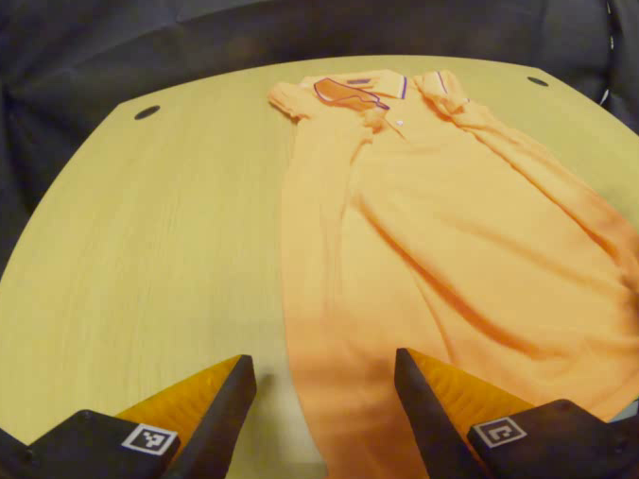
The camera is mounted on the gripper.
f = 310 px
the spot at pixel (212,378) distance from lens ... 119 mm
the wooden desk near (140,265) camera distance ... 256 mm
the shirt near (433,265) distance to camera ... 217 mm
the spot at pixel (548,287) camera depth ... 192 mm
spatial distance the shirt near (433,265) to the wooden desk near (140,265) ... 263 mm
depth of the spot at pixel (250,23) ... 507 mm
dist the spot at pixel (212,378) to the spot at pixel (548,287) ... 248 mm
